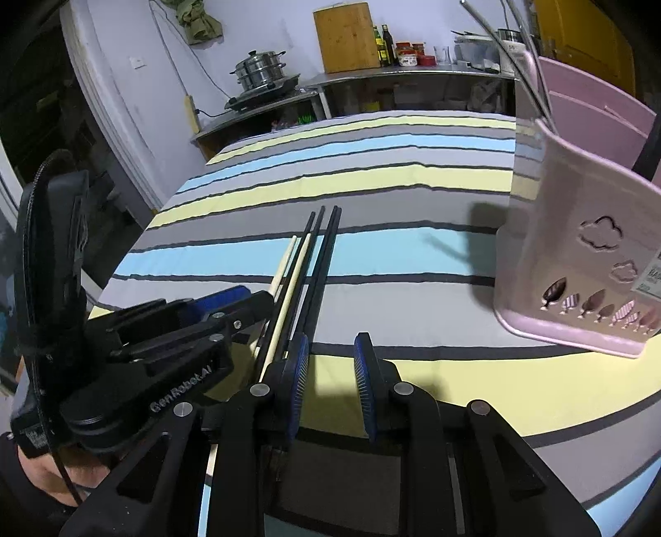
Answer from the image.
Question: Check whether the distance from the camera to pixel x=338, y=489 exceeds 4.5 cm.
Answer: Yes.

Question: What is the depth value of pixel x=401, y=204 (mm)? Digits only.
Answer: 210

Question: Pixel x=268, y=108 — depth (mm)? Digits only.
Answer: 938

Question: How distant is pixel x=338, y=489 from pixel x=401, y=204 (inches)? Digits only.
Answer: 8.4

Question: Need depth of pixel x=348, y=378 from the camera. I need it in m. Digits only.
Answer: 0.131

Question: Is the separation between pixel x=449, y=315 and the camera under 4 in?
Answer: No.

